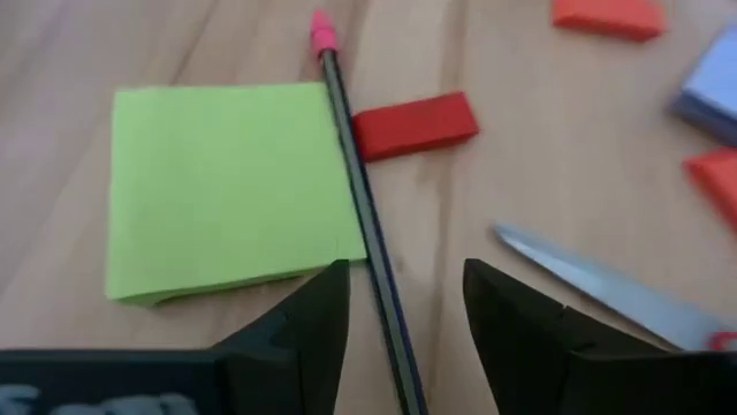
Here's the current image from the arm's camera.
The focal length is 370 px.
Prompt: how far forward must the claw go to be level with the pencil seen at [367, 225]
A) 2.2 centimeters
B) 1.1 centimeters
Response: A

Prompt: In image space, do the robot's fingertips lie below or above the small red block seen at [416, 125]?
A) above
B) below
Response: B

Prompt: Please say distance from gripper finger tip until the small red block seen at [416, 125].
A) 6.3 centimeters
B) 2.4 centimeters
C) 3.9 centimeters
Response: A

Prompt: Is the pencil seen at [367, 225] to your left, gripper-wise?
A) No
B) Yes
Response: B

